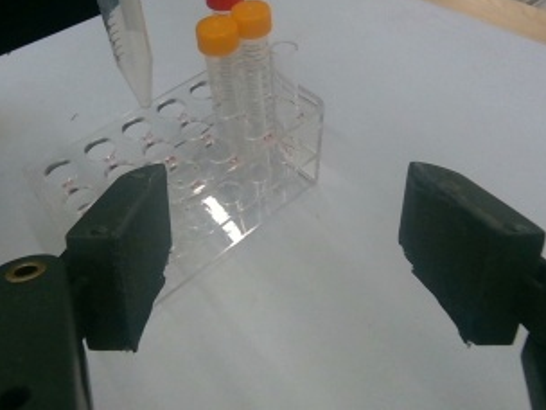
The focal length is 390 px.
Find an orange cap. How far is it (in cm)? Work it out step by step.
Location: (252, 11)
Edge pixels: (234, 19), (270, 19)
Size in the image = 270 − 234 = 36 px
Actual size ≈ 1.8 cm
Depth = focal length × actual size ÷ size in the image = 390 × 1.8 ÷ 36 = 19.5 cm
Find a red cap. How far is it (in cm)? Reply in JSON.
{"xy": [225, 0], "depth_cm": 20.5}
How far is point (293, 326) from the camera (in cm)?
21.9
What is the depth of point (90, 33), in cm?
42.9
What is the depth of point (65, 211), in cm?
19.5
